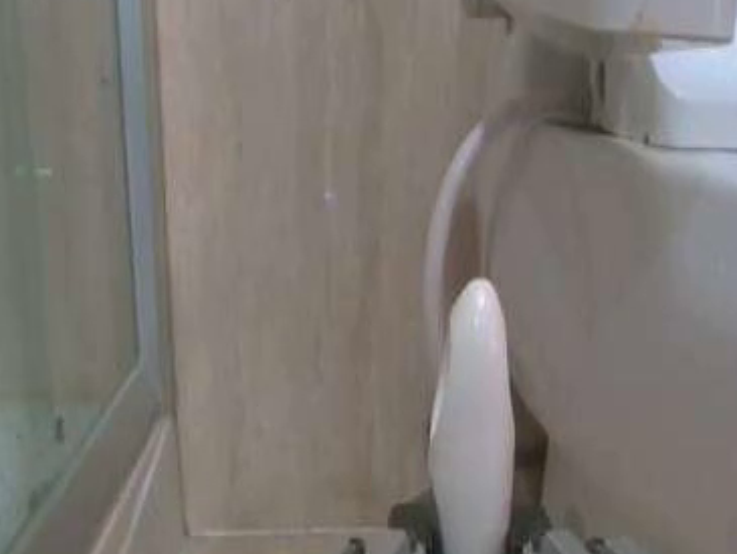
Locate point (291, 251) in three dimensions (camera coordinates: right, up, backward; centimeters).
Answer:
(-8.1, 1.9, -71.2)

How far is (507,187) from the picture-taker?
564mm

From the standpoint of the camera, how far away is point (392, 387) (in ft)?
2.432

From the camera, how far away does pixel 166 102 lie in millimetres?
699

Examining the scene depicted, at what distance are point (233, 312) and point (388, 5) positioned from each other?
294 millimetres

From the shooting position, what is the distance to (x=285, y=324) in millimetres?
716

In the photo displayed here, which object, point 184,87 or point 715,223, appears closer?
point 715,223

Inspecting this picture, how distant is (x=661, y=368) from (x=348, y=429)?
44.3cm

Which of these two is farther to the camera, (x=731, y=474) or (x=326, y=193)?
(x=326, y=193)

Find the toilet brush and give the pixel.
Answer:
(469,433)

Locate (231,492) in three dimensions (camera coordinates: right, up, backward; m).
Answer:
(-0.149, -0.177, -0.723)

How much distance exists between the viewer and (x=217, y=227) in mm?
705

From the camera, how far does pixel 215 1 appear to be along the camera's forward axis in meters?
0.693

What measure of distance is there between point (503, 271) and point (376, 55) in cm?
24.3

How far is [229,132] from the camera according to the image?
701mm

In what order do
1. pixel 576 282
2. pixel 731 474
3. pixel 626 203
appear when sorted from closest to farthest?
pixel 731 474 < pixel 626 203 < pixel 576 282

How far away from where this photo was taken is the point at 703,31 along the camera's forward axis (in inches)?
10.06

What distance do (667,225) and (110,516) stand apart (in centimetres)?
54.2
